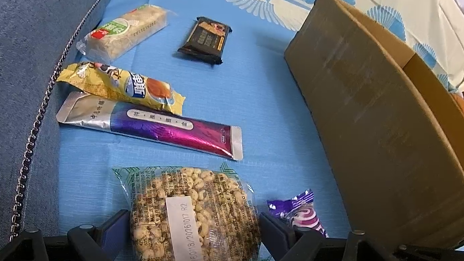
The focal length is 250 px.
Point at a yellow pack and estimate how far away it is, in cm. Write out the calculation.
Position in the image: (123, 88)
Endpoints: (118, 101), (127, 70)
Size in the image = √((127 − 118)² + (101 − 70)²) = 32 px
True size ≈ 2.8 cm
Depth = focal length × true size ÷ size in the image = 250 × 2.8 ÷ 32 = 21.9 cm
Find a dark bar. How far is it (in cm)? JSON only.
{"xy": [207, 39], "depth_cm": 29.0}
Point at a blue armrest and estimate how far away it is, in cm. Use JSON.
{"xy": [2, 65], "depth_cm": 9.1}
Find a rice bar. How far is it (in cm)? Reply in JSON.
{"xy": [126, 31], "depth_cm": 25.0}
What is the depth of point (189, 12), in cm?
36.2
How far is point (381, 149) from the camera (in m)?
0.19
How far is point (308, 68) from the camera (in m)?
0.30
